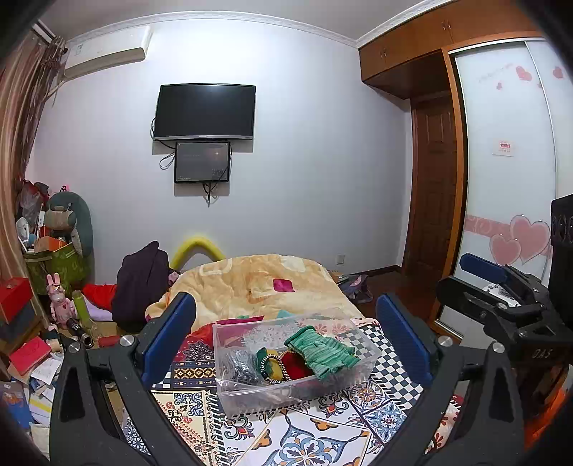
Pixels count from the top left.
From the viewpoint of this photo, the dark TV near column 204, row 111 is one hundred thirty centimetres away.
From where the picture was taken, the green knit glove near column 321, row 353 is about twenty-eight centimetres away.
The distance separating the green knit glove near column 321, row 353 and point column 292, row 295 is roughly fifty-three centimetres.
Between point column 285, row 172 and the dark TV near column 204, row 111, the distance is seventy-nine centimetres.
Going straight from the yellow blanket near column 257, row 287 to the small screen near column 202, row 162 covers ninety-nine centimetres.
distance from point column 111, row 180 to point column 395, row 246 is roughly two hundred eighty-three centimetres
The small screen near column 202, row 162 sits one hundred thirty-eight centimetres from the camera.
